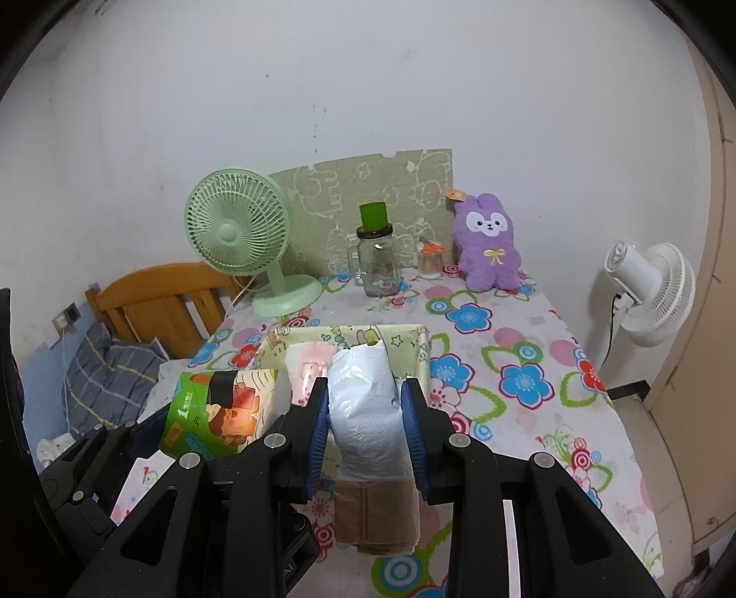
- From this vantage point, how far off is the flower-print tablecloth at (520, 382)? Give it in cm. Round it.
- 33cm from the camera.
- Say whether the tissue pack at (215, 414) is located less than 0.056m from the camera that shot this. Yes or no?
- No.
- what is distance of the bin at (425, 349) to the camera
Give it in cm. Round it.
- It's 28cm away.
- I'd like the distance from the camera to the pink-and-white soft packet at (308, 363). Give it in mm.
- It's about 325mm away.
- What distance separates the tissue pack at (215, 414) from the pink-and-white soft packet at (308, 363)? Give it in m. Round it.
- About 0.20m, straight-line.
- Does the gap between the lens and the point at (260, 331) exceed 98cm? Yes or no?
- No.
